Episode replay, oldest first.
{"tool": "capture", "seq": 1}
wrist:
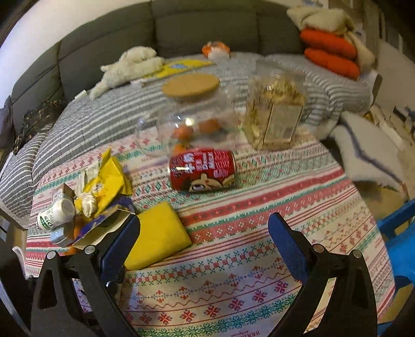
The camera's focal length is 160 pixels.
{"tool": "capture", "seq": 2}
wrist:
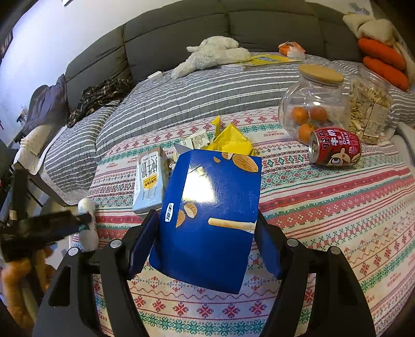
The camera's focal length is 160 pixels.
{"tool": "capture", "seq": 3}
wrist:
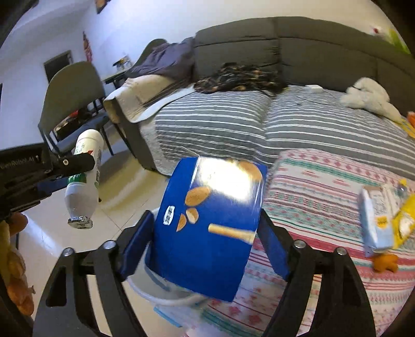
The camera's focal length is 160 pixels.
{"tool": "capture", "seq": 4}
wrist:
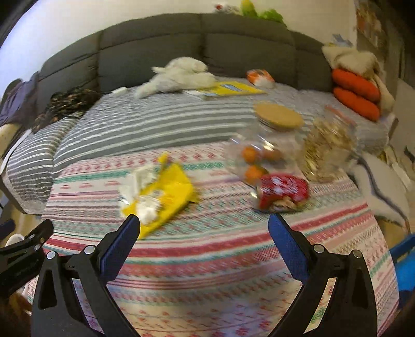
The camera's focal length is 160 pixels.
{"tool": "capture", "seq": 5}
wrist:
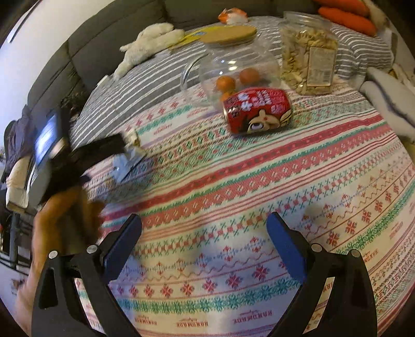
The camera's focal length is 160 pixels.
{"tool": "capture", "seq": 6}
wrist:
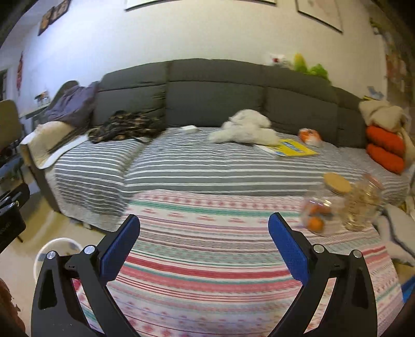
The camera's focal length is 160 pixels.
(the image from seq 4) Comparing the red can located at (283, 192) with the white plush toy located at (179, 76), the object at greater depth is the white plush toy.
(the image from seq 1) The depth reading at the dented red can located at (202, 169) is twenty centimetres.
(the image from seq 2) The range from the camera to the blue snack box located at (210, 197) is ten centimetres.
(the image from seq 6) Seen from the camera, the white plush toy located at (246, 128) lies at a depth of fifty-nine centimetres.
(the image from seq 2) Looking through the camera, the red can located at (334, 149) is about seventeen centimetres away.
